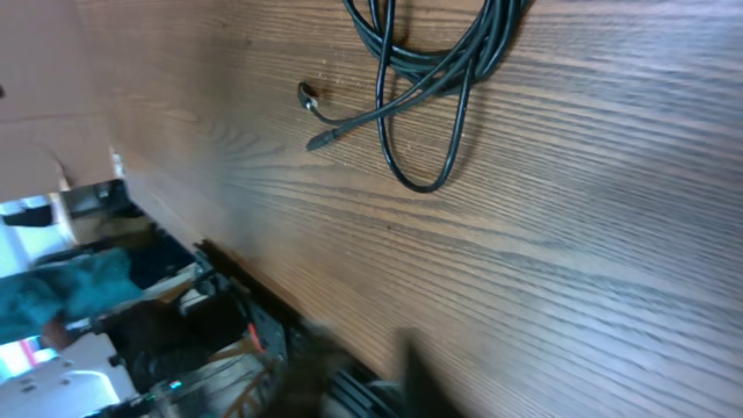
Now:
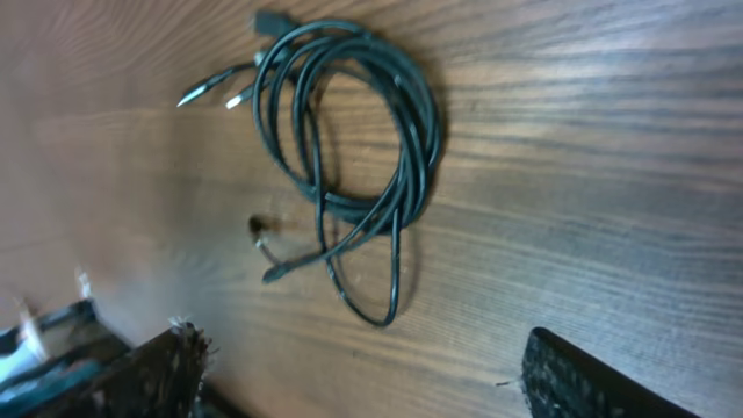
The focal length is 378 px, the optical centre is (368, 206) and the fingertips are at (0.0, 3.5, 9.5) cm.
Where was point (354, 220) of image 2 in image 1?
[417, 75]
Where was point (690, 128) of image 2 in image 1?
out of view
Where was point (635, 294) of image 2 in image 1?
[724, 156]
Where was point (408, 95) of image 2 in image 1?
out of view
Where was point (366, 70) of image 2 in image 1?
out of view
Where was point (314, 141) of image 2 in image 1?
out of view
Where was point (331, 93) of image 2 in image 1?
out of view
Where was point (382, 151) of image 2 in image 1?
[462, 0]
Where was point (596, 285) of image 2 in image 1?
[680, 146]
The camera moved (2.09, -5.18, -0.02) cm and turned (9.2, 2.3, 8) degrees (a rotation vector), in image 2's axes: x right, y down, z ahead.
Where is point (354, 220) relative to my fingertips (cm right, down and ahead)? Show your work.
In image 1: (417, 75)
Lens distortion: small
With the camera's turn undone = (417, 75) rotated by (-9.2, -2.3, -8) degrees = (386, 136)
Disparity in y = 136 - 220 = -84 px
Pixels from centre = 136 - 206 = -70 px
Depth = (focal length * move down - pixels from centre * move ahead) / disparity = (378 * (-5.18) - (-70) * (-0.02)) / (-84) = (-1958.04 - 1.4) / (-84) = -1959.44 / (-84) = 23.3 cm
Right of the camera = (x - centre x) * depth / focal length = (354 - 368) * 23.3 / 378 = -0.9 cm
Down from the camera = (y - centre y) * depth / focal length = (220 - 206) * 23.3 / 378 = 0.9 cm
Offset = (right, down, depth) - fingertips = (-0.9, 0.9, 23.3) - (0.0, 3.5, 9.5) = (-0.9, -2.6, 13.8) cm
Between the fingers? no
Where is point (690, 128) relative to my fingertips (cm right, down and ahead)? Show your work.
In image 1: out of view, so can't triangulate
Estimated depth ~ 13.1 cm
Right of the camera ~ 11.3 cm
Down from the camera ~ -2.8 cm
Offset = (right, down, depth) - fingertips = (11.3, -2.8, 13.1) - (0.0, 3.5, 9.5) = (11.3, -6.3, 3.6) cm
Between the fingers? no
